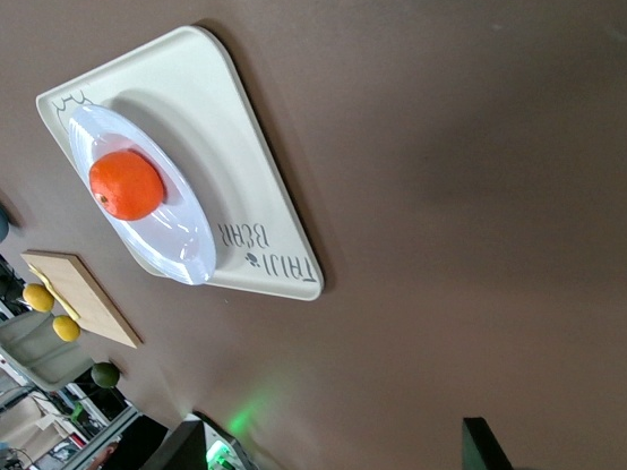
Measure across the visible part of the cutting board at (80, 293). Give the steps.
True size: about 25.5 cm
Edge pixels: (47, 253), (122, 343)
Size in pixels = sqrt((122 - 47)^2 + (343 - 253)^2) = 117 px
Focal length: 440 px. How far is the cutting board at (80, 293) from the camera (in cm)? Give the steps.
Depth = focal length * true size / size in pixels = 440 * 25.5 / 117 = 95.9 cm
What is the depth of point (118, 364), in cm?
127.8
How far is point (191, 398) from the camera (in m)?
1.03
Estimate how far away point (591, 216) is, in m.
0.26
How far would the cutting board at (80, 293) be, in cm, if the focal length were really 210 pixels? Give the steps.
Depth = focal length * true size / size in pixels = 210 * 25.5 / 117 = 45.8 cm
